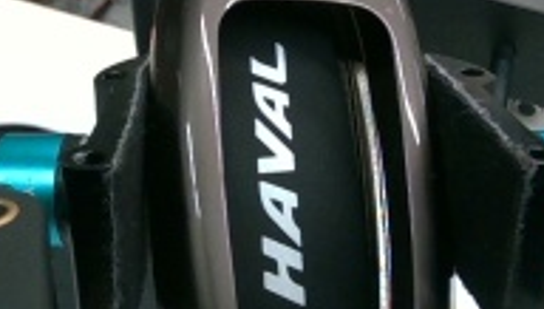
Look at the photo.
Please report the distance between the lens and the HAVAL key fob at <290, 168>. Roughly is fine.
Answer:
9 centimeters
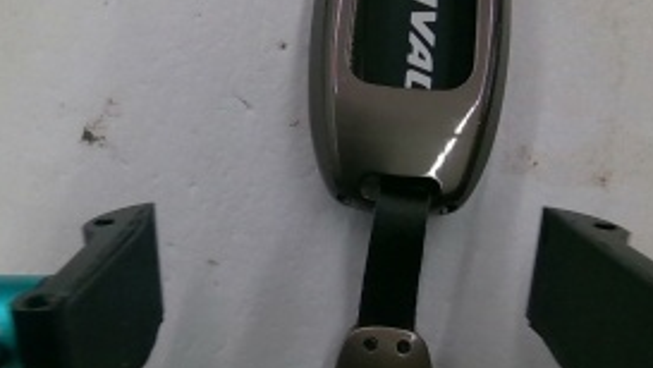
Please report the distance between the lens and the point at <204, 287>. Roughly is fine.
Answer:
12 centimeters
